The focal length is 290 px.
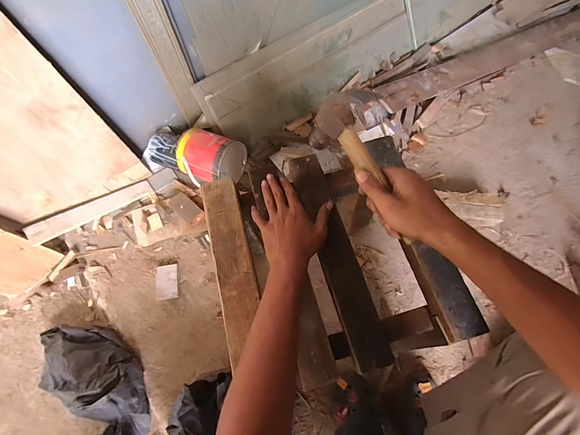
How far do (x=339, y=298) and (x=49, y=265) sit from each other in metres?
0.910

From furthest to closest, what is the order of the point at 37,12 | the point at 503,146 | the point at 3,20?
the point at 503,146
the point at 37,12
the point at 3,20

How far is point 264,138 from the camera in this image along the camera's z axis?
1008mm

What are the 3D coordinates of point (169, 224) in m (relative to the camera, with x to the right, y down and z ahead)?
(-0.378, 0.023, 0.903)

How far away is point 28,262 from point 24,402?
14.71 inches

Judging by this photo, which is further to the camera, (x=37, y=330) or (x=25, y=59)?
(x=37, y=330)

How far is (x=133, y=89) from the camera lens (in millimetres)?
847

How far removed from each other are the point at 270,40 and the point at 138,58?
0.398 metres

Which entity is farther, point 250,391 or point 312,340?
point 312,340

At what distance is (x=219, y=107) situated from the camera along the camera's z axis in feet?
3.002

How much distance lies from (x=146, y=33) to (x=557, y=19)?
64.07 inches

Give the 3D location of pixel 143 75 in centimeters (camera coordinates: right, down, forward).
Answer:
(-42.7, -41.4, 83.9)

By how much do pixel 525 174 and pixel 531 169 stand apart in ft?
0.101

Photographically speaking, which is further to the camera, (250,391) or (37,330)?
(37,330)

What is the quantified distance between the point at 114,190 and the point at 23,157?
0.242 m

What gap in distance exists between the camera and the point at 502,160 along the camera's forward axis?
978 mm

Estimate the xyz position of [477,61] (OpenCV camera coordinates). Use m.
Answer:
(0.737, -0.613, 1.130)

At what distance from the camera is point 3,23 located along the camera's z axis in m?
0.552

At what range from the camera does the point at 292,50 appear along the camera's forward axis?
37.76 inches

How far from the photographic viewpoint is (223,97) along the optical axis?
2.975 ft

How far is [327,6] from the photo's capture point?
3.111ft

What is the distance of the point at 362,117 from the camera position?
104.3cm

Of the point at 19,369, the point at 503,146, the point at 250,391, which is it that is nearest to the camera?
the point at 250,391
